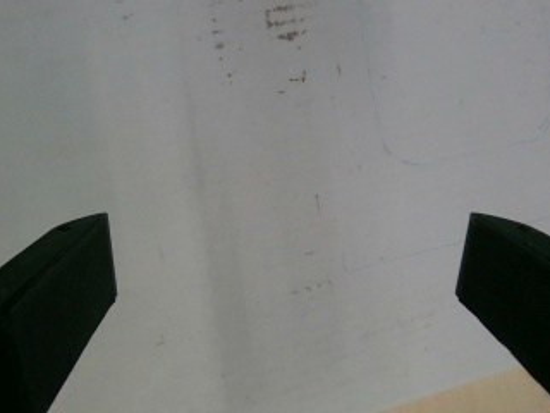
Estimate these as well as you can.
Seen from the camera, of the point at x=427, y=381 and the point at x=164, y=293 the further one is the point at x=427, y=381.
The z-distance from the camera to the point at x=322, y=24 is 12 in.
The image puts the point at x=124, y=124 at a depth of 10 in.
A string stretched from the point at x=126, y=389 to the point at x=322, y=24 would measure 12 in.
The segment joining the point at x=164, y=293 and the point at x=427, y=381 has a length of 9 in.
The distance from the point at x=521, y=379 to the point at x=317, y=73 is 13 in.
